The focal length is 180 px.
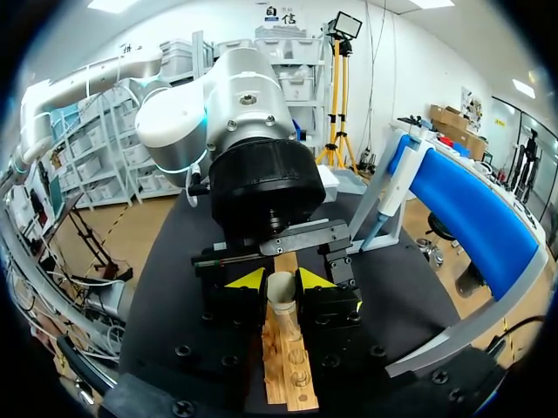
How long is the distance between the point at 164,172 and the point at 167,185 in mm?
1991

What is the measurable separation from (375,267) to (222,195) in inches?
14.63

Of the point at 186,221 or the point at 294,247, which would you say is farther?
the point at 186,221

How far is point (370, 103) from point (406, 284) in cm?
243.5

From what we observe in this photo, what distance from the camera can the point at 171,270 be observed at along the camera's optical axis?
349 millimetres

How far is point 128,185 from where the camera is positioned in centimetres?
188.3

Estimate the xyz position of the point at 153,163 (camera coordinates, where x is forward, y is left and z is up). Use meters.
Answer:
(1.663, 1.463, 0.458)

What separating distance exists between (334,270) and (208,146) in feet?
0.54

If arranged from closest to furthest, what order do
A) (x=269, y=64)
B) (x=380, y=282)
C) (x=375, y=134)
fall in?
(x=269, y=64)
(x=380, y=282)
(x=375, y=134)

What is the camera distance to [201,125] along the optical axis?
0.673ft

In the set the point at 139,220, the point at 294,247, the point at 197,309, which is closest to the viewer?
the point at 294,247

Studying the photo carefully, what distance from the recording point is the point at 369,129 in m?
2.23

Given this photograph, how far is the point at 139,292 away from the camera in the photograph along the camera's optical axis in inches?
11.26

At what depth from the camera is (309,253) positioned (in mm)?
392

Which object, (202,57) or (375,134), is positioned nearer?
(202,57)

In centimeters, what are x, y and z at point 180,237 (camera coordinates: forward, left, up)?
(43.7, 27.8, -9.1)

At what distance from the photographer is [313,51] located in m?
1.23

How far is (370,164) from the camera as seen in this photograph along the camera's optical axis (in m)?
2.44

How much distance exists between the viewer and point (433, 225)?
3.215 ft

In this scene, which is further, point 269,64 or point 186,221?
point 186,221

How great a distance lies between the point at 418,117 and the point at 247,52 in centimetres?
233.3

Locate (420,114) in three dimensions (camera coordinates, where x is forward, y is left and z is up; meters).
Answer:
(2.103, -2.248, 1.458)

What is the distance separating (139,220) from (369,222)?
2247mm
